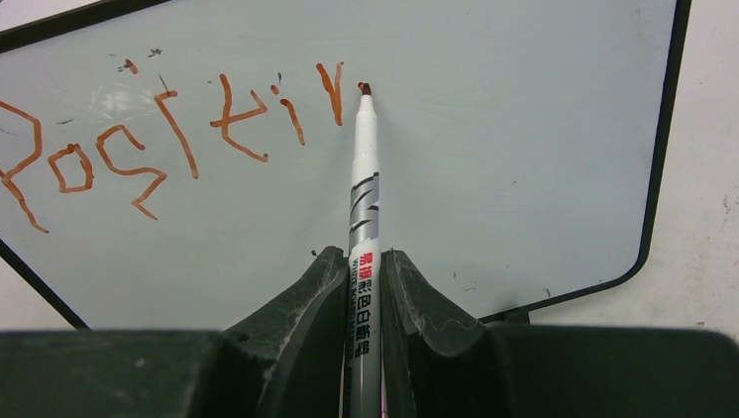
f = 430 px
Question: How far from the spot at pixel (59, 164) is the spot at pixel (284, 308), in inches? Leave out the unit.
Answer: 5.2

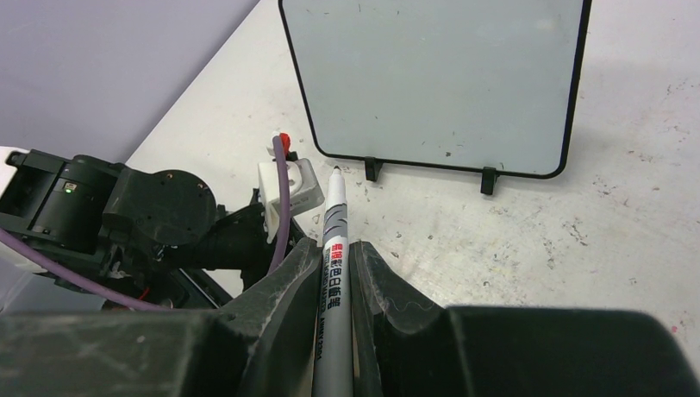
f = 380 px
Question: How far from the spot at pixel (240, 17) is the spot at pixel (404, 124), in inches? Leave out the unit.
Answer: 23.7

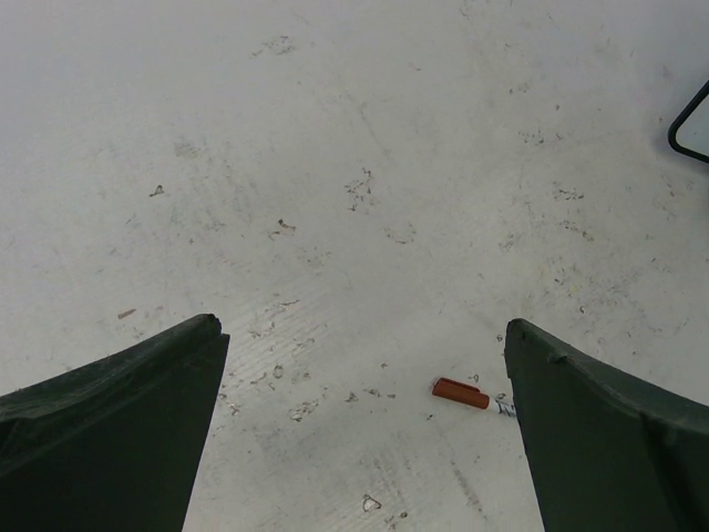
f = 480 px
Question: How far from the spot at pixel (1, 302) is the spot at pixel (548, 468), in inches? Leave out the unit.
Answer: 14.2

